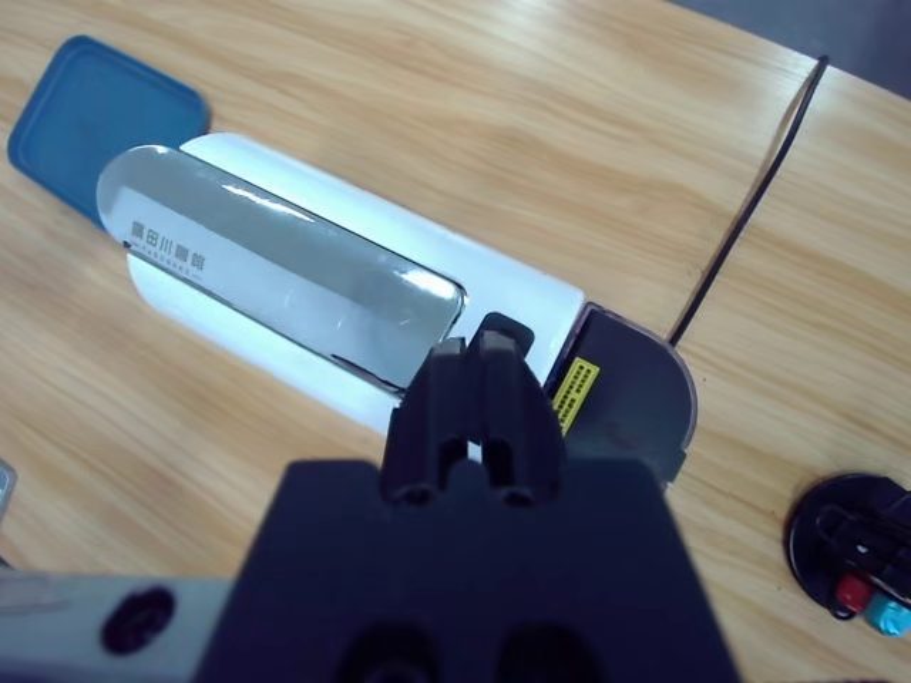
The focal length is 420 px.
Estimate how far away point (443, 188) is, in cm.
39.5
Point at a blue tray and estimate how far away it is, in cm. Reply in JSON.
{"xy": [93, 107], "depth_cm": 45.2}
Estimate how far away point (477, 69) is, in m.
0.398
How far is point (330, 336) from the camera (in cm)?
16.4
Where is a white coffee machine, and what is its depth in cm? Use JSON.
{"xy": [342, 327], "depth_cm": 16.2}
